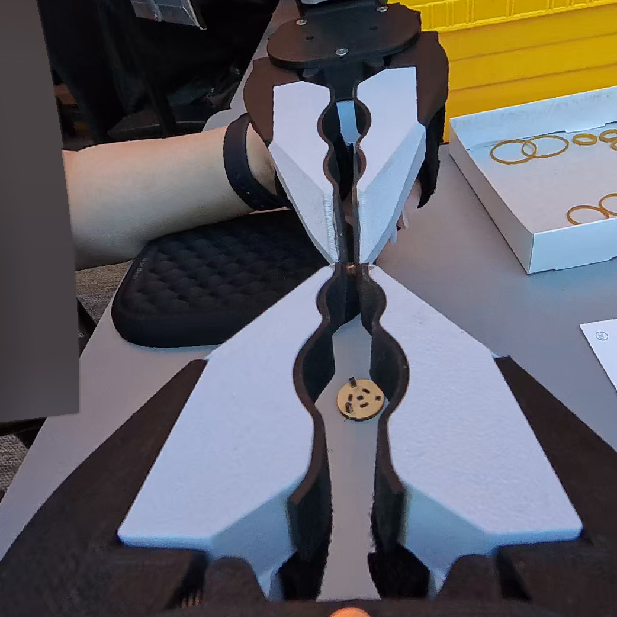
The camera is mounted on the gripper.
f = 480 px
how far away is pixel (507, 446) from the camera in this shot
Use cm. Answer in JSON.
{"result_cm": 7.4}
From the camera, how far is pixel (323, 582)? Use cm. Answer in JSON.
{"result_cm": 20.1}
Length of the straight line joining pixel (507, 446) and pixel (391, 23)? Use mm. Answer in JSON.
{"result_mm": 212}
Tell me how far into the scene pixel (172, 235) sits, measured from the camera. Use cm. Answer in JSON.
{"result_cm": 38.7}
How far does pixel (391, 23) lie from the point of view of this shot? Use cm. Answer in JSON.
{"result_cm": 21.9}
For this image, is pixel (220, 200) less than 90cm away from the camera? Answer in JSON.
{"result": true}
